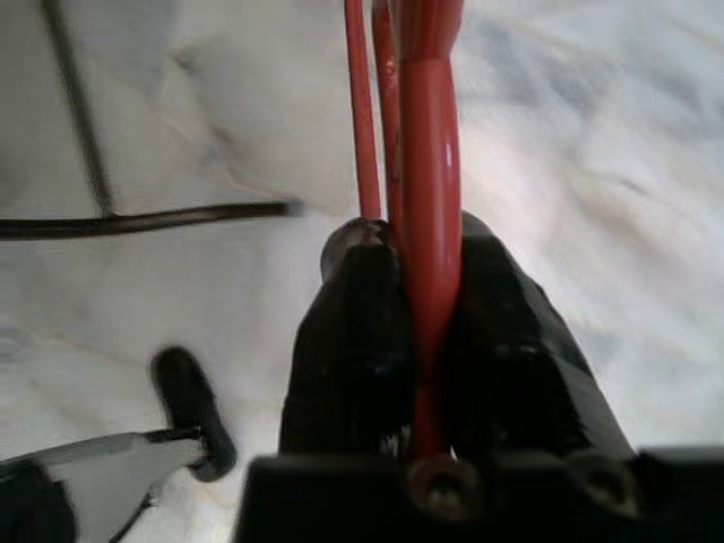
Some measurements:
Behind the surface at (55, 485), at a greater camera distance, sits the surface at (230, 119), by 32.2 centimeters.
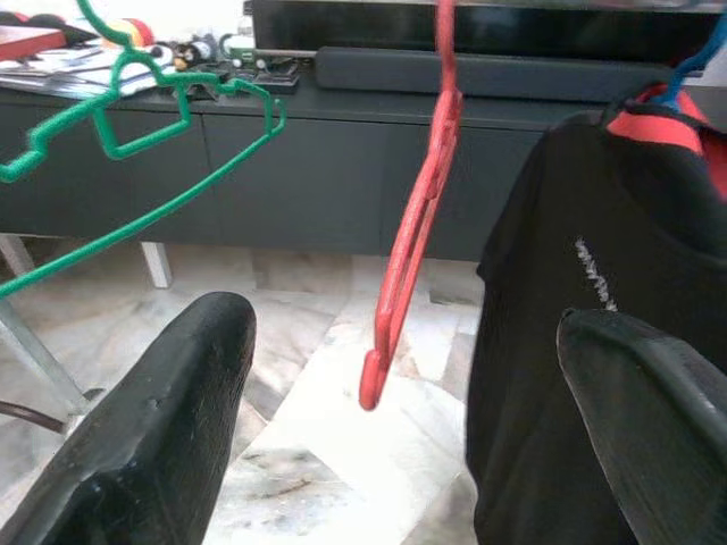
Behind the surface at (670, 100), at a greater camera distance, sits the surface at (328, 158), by 64.7 centimeters.
